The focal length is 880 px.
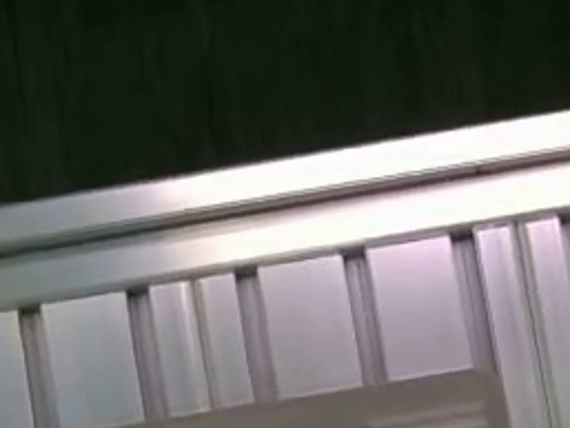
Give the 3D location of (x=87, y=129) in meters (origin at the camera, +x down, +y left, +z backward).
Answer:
(-0.105, 0.244, -1.173)

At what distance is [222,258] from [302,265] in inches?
1.14

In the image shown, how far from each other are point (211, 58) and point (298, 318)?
0.88 meters

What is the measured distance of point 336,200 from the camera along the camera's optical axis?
32.2cm

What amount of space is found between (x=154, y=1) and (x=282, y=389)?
93.9 cm

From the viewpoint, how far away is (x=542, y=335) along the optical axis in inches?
12.00

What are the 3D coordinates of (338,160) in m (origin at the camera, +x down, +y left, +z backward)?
(-0.019, -0.020, -0.322)

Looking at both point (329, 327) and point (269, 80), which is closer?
point (329, 327)

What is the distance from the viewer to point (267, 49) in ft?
3.77

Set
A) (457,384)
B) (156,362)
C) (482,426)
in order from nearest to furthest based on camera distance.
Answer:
1. (482,426)
2. (457,384)
3. (156,362)

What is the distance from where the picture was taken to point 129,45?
117.7cm

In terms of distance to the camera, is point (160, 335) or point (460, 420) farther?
point (160, 335)

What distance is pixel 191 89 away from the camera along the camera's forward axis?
1158 millimetres

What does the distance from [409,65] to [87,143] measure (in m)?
0.42

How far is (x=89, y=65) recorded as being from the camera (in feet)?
3.88

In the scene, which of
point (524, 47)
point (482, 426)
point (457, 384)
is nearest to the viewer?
point (482, 426)

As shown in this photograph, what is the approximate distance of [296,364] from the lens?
1.036 ft

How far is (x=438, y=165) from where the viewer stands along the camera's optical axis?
31.6 cm

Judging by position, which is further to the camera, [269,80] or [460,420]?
[269,80]

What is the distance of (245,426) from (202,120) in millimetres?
868

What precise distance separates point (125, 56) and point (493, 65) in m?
0.47

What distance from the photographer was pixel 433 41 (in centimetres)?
112.1

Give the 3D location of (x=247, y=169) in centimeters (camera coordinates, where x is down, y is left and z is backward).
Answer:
(-1.6, 1.3, -32.6)
